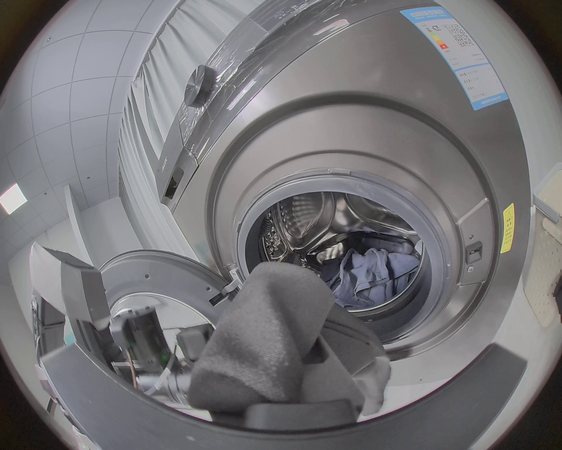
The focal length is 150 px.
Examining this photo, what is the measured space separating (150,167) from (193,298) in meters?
1.452

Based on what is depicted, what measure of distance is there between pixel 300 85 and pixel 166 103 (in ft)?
4.856

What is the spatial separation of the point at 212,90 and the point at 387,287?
0.519m

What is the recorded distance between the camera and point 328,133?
125 millimetres

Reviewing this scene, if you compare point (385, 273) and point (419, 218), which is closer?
point (419, 218)

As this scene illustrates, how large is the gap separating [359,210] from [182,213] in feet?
1.453

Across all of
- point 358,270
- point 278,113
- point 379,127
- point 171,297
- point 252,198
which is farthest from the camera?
point 358,270

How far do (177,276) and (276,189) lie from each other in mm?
251

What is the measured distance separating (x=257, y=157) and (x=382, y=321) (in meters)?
0.346

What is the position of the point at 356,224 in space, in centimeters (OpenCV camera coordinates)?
(21.6, 0.0, 41.6)

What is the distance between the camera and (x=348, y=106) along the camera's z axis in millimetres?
103

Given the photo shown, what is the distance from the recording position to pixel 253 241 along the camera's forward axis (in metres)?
0.260

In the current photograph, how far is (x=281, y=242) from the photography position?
58.6 centimetres

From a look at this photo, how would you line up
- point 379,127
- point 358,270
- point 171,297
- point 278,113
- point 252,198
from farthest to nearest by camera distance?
point 358,270 → point 171,297 → point 252,198 → point 278,113 → point 379,127

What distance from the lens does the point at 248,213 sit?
205 mm

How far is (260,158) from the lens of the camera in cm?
17.0

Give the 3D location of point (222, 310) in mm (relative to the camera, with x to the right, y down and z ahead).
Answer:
(-120, 173, 271)

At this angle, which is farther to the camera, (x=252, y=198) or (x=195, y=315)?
(x=195, y=315)

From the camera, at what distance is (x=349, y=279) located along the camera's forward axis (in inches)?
14.25

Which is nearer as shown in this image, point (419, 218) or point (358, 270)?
point (419, 218)

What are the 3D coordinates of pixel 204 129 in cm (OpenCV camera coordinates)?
(-10.5, -12.8, 17.2)

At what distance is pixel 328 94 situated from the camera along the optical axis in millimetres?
103

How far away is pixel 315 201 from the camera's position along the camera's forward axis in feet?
1.507
